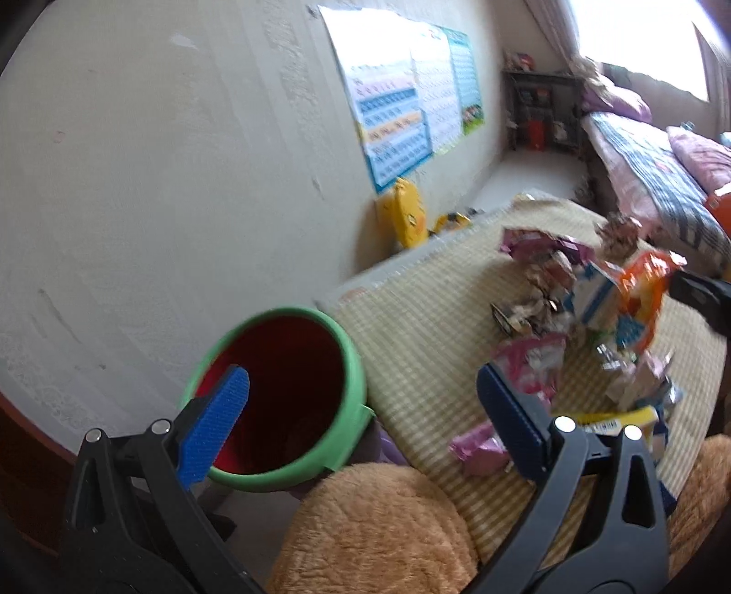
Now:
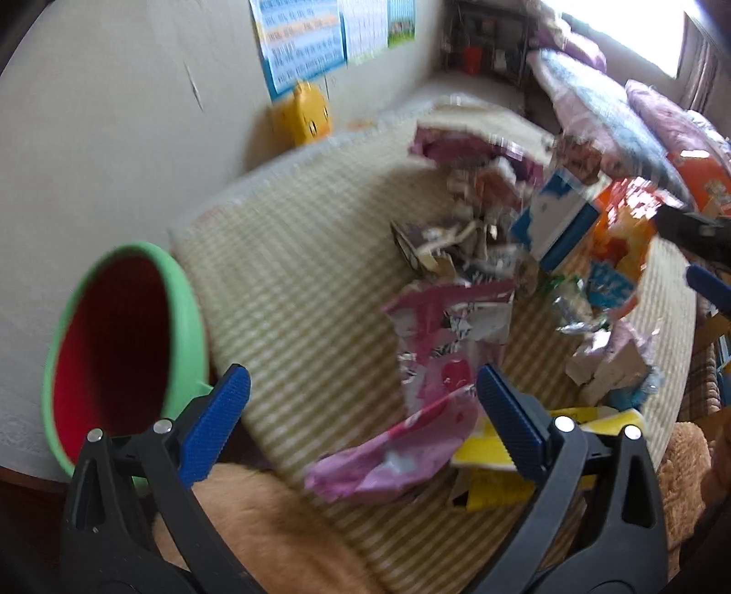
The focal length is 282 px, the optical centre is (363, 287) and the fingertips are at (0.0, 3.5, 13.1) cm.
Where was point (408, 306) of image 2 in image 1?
[503, 354]
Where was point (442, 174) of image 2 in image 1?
[522, 266]
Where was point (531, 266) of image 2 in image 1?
[579, 326]
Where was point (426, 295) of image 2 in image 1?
[514, 346]
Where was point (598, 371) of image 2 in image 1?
[626, 389]
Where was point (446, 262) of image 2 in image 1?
[526, 326]
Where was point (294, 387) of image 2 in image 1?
[430, 408]
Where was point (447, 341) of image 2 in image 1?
[527, 373]
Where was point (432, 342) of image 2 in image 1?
[519, 374]
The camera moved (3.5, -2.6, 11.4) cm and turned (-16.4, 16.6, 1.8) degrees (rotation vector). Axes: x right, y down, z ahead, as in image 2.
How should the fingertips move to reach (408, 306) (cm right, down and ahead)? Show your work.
Same point in image 1: (503, 354)
Lens distortion: too large to triangulate
Depth by eye ~ 16.4 cm
Right of the camera = (x - centre x) * depth / focal length = (408 - 363) * 16.4 / 282 = 2.6 cm
Down from the camera = (y - centre y) * depth / focal length = (306 - 287) * 16.4 / 282 = 1.1 cm
From the fingertips = (right, down, depth) - fingertips = (2.6, 1.1, 16.4) - (0.0, 3.5, 13.1) = (2.6, -2.4, 3.3) cm
Would closing now pinch that exact spot? no
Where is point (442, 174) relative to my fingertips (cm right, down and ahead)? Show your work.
Same point in image 1: (522, 266)
Lens distortion: too large to triangulate
Depth by eye ~ 27.8 cm
Right of the camera ~ 8.5 cm
Down from the camera ~ -12.1 cm
From the fingertips = (right, down, depth) - fingertips = (8.5, -12.1, 27.8) - (0.0, 3.5, 13.1) = (8.5, -15.6, 14.7) cm
Would closing now pinch that exact spot? no
